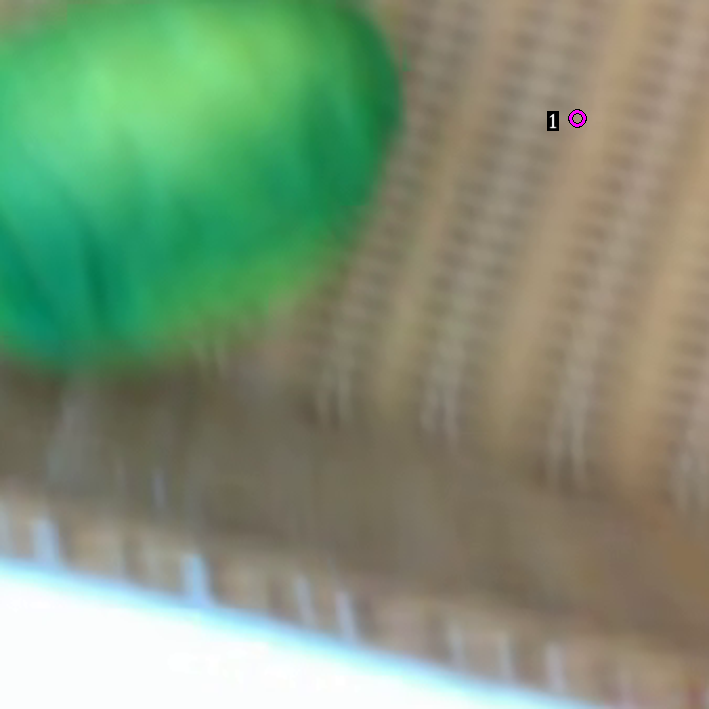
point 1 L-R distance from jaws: Right: 7.1cm.
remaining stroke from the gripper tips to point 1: 15.0cm.
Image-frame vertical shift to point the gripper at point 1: Up.
